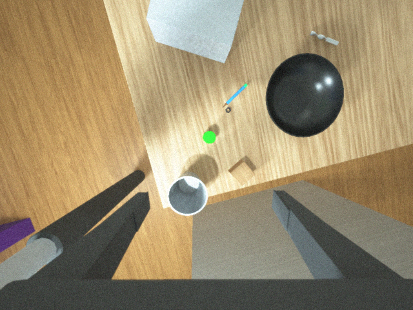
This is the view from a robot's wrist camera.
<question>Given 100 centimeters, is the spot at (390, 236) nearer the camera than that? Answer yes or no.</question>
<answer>Yes.</answer>
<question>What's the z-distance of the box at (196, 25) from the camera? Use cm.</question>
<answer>~34.8 centimeters.</answer>
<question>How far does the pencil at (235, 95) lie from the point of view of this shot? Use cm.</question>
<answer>~44.8 centimeters.</answer>
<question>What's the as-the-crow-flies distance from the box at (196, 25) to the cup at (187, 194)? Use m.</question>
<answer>~0.384 meters.</answer>
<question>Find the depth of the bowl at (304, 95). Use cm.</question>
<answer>~46.4 centimeters.</answer>
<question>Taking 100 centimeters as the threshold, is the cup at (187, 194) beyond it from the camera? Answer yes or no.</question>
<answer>No.</answer>
